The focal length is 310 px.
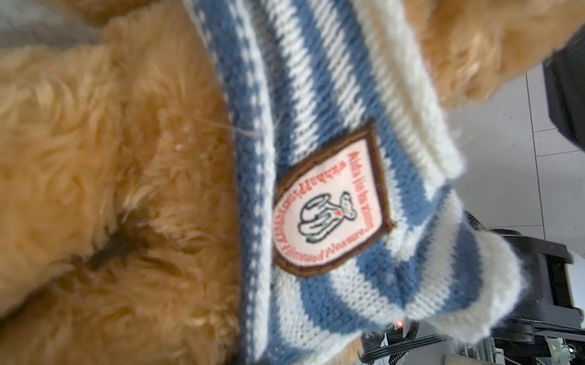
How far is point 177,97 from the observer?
0.065 m

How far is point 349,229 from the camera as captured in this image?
8.3 cm

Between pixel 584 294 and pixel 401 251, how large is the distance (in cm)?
31.1

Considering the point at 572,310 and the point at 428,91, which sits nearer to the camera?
the point at 428,91

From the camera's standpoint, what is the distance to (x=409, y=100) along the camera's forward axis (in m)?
0.077

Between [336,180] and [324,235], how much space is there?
14 mm

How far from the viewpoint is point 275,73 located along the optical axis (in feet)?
0.215

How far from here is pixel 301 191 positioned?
75 mm

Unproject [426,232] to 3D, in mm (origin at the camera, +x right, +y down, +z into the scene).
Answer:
(40, 15, 102)

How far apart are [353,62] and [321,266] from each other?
0.158 feet

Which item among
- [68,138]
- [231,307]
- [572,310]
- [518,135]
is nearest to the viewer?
[68,138]

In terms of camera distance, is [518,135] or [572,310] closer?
[572,310]

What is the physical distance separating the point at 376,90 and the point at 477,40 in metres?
0.031

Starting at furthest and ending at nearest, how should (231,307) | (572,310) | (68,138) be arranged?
(572,310) > (231,307) > (68,138)

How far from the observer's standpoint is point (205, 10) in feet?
0.194

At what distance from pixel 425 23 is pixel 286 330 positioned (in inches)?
3.27

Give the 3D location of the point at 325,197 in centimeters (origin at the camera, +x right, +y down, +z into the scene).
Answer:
(0.7, 0.4, 7.7)

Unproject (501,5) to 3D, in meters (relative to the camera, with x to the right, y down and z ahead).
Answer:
(0.048, -0.039, 0.083)

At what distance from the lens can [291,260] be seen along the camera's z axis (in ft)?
0.265

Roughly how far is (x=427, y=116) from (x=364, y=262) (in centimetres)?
3.9

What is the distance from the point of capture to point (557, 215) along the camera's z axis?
22.76 inches

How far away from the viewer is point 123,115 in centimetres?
6.4
